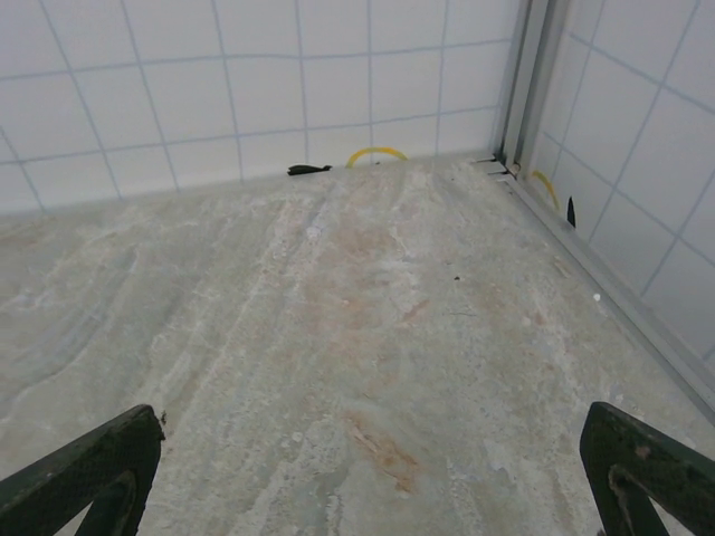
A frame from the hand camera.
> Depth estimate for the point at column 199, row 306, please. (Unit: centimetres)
The z-distance from the camera to the point at column 199, row 306 is 32.4 cm.
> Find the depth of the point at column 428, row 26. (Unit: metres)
From the viewpoint of this photo, the point at column 428, row 26 is 0.425 m away.
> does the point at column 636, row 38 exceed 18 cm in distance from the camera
yes
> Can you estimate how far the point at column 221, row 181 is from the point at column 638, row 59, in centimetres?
distance from the point at column 638, row 59 to the point at column 221, row 181 is roughly 41.0 cm
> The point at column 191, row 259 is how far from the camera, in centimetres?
The range from the camera to the point at column 191, row 259 is 36.4 cm.
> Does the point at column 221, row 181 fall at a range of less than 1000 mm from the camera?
yes
